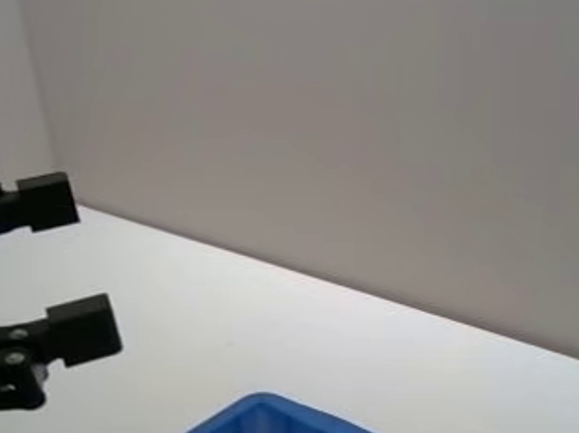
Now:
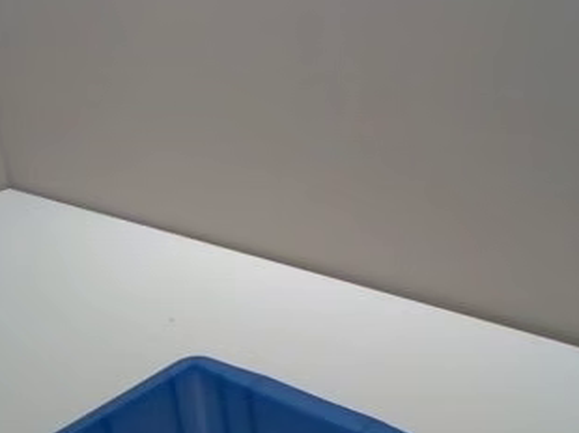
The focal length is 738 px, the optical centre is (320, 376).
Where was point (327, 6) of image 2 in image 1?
[401, 23]
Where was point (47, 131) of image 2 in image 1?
[106, 147]
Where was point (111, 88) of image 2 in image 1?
[172, 105]
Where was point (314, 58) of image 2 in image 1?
[385, 77]
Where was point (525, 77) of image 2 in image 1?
out of view
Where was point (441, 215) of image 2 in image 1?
[516, 242]
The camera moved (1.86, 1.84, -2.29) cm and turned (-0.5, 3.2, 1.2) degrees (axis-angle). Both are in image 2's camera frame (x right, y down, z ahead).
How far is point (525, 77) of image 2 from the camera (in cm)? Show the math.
In image 1: out of view, so can't triangulate
Depth by eye ≈ 50.2 cm
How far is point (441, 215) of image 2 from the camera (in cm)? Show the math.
In image 1: (516, 242)
Lens distortion: small
Corrected for the turn = (516, 242) rotated by (0.5, -3.2, -1.2) degrees = (470, 234)
Parallax in x = 470 − 441 = 29 px
Pixels from centre = 470 − 320 = 150 px
Depth = (focal length × move right − pixels from centre × move ahead) / parallax = (738 × 1.86 − 150 × (-2.29)) / 29 = (1372.68 − (-343.5)) / 29 = 1716.18 / 29 = 59.2 cm
